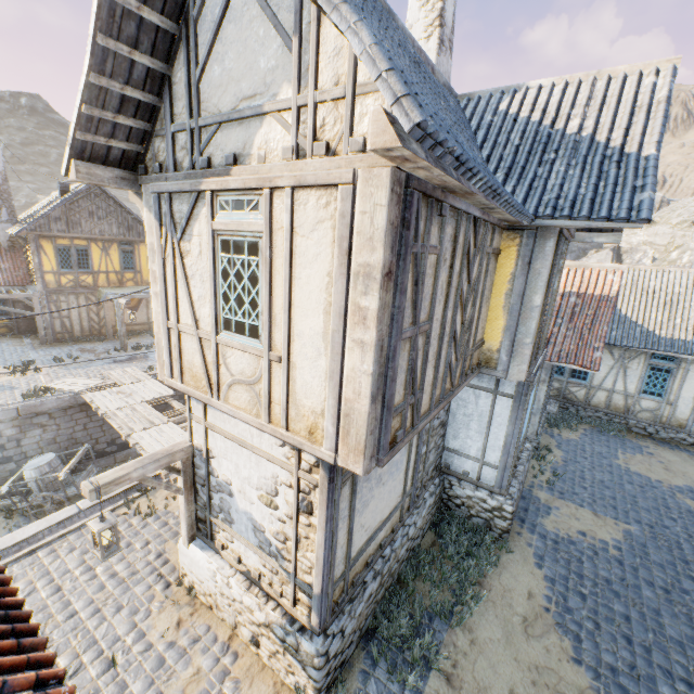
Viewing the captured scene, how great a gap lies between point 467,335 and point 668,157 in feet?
308

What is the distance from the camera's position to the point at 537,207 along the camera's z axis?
5957 mm

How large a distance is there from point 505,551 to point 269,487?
19.8 ft

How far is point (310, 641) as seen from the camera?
487 centimetres

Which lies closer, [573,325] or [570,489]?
[570,489]

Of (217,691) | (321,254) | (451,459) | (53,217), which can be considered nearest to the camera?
(321,254)

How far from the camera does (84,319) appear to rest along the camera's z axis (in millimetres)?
20484

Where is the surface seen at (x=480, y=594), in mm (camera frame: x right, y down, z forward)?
(2622, 4851, 6793)

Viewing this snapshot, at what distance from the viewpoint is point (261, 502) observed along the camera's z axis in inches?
203

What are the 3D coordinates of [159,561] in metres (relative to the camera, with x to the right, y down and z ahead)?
(-3.78, 4.33, 7.02)

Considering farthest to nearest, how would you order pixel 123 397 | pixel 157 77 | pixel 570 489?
pixel 123 397 > pixel 570 489 > pixel 157 77

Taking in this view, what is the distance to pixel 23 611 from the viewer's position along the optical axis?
3.07 m

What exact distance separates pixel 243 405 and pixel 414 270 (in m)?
2.82

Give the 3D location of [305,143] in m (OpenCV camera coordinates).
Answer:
(-0.41, -2.01, 3.43)

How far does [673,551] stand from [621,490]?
221 centimetres

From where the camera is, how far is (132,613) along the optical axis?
6.02 m

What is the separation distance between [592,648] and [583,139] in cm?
901

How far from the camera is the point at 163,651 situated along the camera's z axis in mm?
5500

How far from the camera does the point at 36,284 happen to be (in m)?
18.8

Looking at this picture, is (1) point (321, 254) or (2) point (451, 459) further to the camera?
(2) point (451, 459)

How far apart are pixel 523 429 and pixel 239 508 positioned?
23.3 ft

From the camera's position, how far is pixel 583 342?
10.9 m

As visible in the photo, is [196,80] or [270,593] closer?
[196,80]
